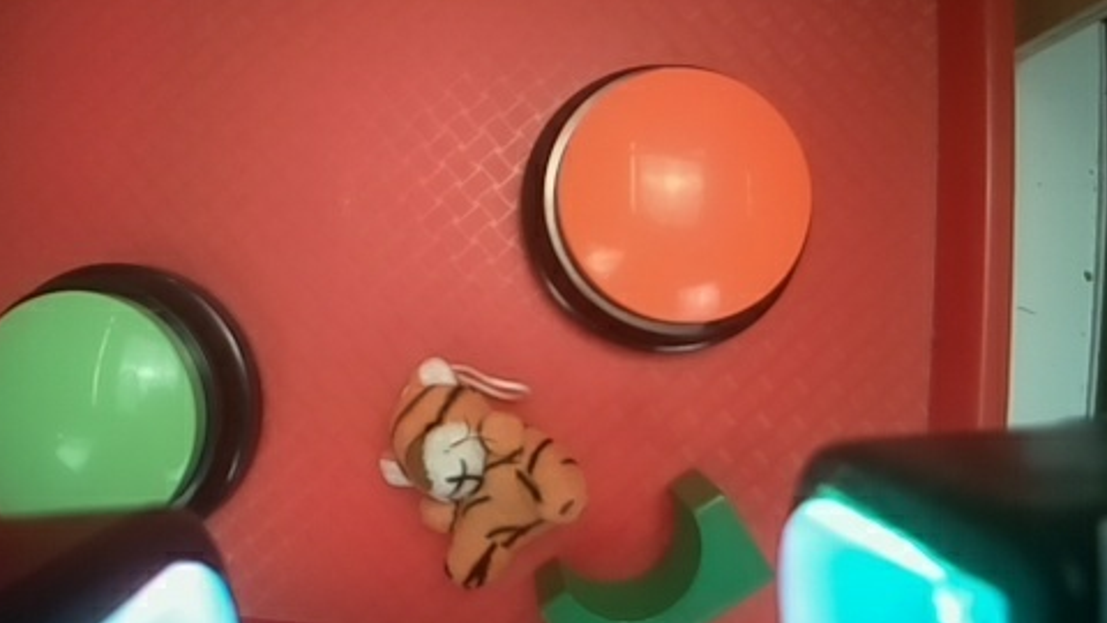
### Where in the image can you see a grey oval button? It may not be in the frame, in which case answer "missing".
missing

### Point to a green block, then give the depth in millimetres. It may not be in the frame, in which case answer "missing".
(651, 582), 226 millimeters

